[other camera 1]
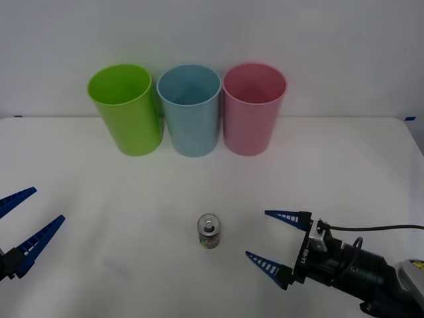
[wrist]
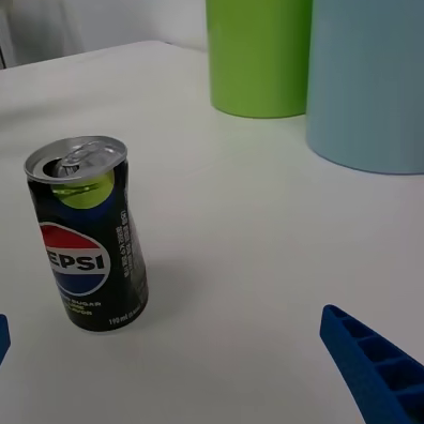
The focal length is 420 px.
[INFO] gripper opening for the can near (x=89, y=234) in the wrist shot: 48mm.
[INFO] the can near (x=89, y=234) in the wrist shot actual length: 111mm.
